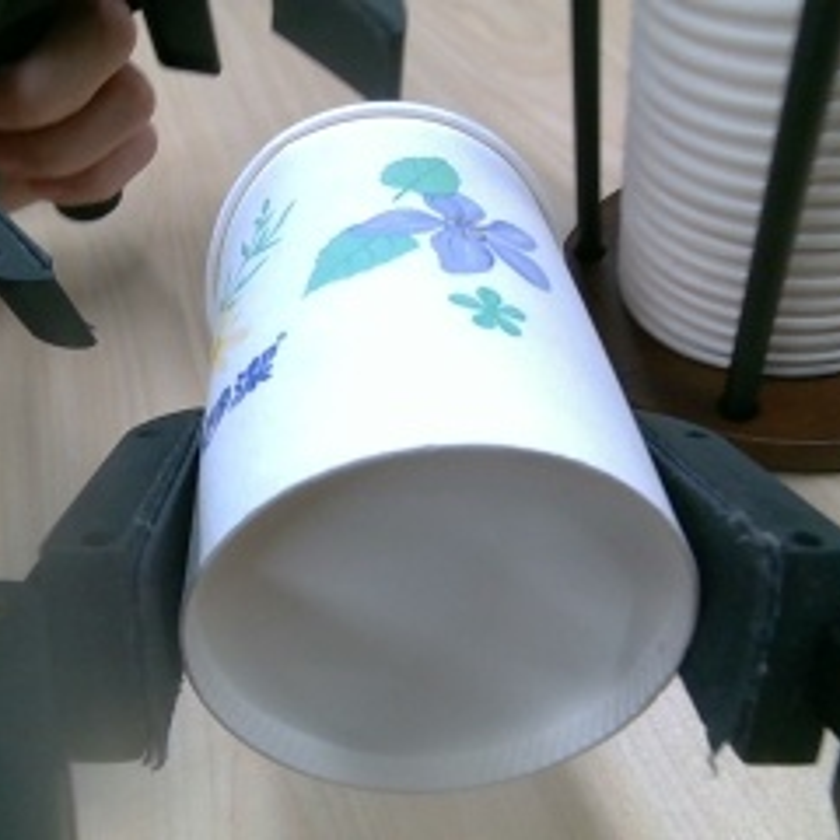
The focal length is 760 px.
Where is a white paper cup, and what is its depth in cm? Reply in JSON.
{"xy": [442, 603], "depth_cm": 6.6}
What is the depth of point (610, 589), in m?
0.067
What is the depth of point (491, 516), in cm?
6.1
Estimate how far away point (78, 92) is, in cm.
18.8
